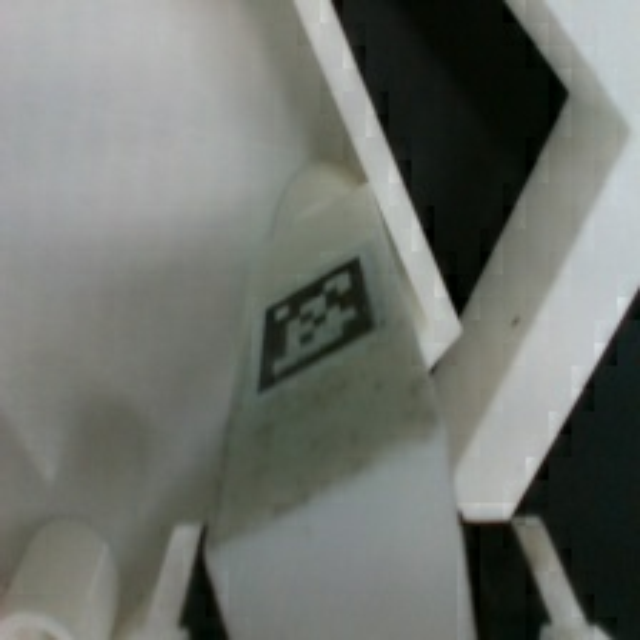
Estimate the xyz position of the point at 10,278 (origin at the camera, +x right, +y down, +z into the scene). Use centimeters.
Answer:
(-9.8, -0.6, 14.0)

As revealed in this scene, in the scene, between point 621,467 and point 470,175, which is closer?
point 470,175

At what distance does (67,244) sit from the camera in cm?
13.9

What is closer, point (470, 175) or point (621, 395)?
point (470, 175)

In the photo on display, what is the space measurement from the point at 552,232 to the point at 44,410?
162 mm

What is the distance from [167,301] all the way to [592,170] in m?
0.125

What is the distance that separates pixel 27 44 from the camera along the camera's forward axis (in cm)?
12.6

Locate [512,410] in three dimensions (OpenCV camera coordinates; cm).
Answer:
(5.3, 1.5, 12.8)

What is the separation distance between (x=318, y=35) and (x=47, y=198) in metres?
0.087

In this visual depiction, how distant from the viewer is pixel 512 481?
0.134 metres

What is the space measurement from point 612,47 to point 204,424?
132 millimetres

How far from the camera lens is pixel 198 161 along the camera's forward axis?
5.32 inches

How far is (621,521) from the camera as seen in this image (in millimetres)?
174

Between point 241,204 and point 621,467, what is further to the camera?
point 621,467

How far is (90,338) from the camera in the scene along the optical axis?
0.147m

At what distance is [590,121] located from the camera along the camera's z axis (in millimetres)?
122

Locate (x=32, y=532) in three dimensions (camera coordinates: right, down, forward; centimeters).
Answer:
(-10.5, 4.4, 16.3)

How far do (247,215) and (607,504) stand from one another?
0.482 feet

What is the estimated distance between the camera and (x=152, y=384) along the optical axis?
0.151 meters

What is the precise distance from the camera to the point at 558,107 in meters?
0.133
